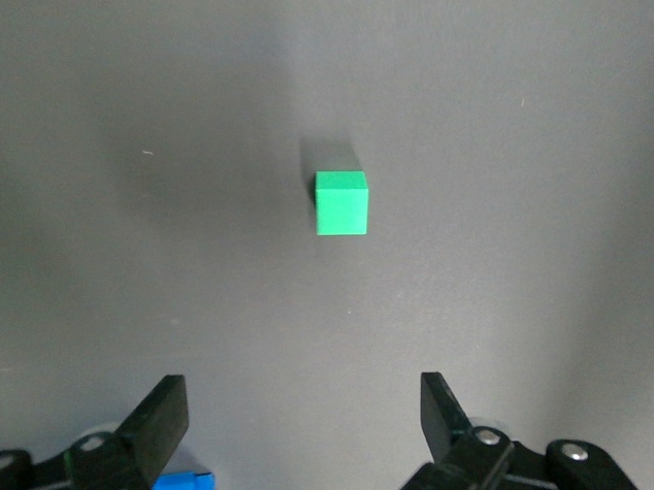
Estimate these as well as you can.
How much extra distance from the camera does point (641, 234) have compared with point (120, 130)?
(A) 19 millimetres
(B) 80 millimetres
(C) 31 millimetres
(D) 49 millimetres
D
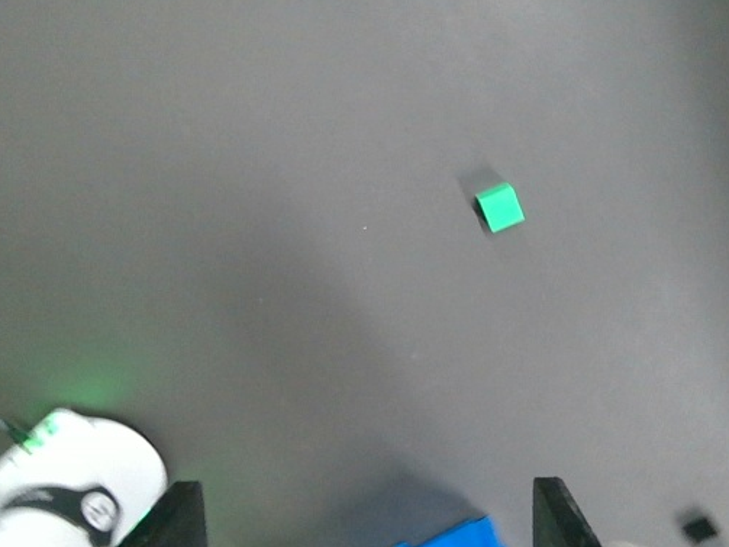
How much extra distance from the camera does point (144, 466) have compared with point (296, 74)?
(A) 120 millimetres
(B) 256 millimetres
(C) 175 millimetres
A
